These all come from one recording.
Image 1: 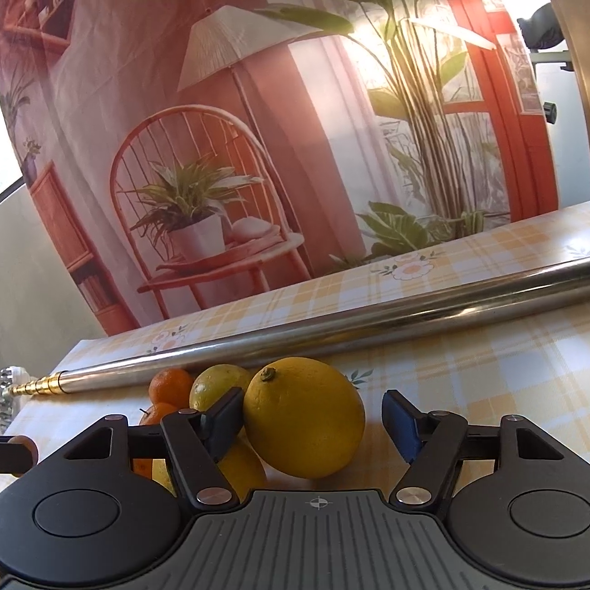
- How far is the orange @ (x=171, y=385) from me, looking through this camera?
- Its depth is about 0.234 metres.
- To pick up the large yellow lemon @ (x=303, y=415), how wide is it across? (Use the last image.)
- Maybe 0.048 metres.
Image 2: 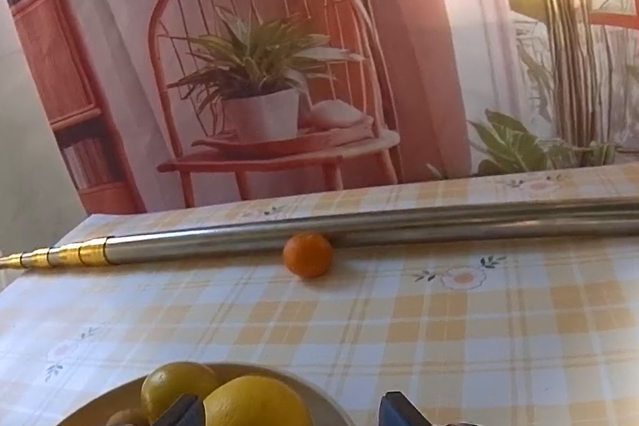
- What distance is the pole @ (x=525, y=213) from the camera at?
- Close to 0.358 metres.
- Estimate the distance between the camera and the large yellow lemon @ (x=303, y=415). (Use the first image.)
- It's 0.118 metres away.
